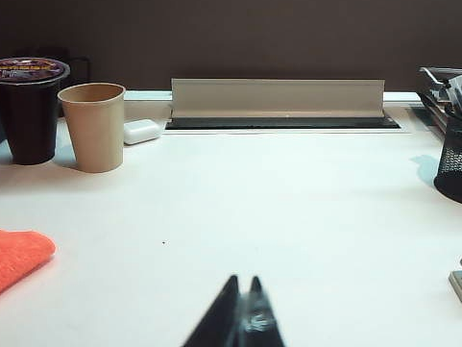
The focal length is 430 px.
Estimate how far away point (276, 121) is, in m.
0.717
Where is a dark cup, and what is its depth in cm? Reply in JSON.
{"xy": [25, 109], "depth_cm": 50.9}
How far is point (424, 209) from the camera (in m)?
0.483
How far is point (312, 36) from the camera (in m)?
0.763
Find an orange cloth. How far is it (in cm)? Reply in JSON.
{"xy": [0, 260], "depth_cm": 35.4}
